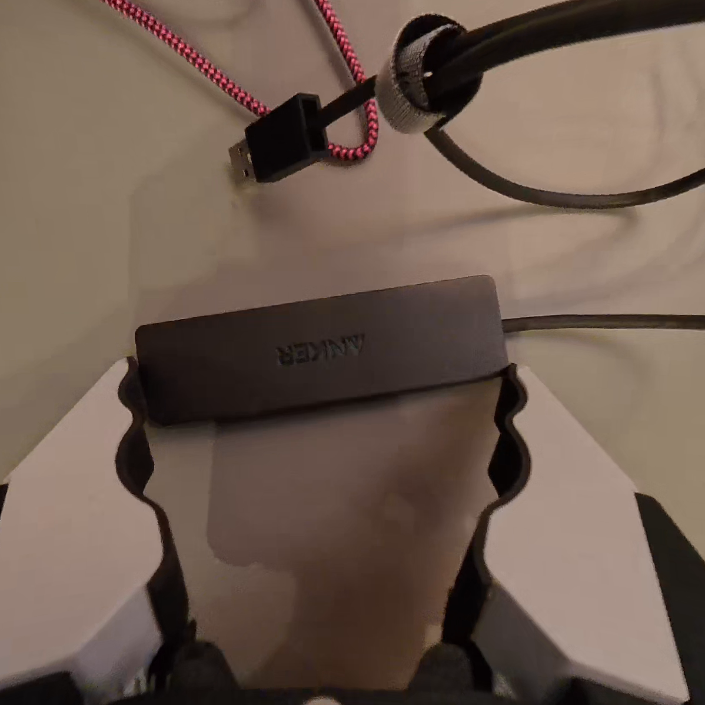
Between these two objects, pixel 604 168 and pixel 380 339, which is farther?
pixel 604 168

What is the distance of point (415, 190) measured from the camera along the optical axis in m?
0.160

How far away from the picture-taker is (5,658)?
52 mm

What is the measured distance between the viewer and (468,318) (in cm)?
14.4

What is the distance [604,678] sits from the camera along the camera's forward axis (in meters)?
0.056

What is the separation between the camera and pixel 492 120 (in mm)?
164

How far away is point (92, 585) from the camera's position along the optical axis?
62mm

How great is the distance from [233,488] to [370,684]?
0.074m

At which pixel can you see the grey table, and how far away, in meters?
[0, 266], 0.152 meters

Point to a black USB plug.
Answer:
[282, 138]

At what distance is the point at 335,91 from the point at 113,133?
0.074 m

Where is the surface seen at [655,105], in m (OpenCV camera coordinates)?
(0.094, -0.076, 0.166)

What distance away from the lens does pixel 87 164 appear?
0.158 m

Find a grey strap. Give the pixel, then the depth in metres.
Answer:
(413, 83), 0.097 metres

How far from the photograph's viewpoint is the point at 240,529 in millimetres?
142

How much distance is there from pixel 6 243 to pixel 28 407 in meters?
0.055

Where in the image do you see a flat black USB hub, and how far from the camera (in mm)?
(321, 352), 140 mm

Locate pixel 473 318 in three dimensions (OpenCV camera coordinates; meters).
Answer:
(0.034, -0.009, 0.144)

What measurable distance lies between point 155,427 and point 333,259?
3.10 inches
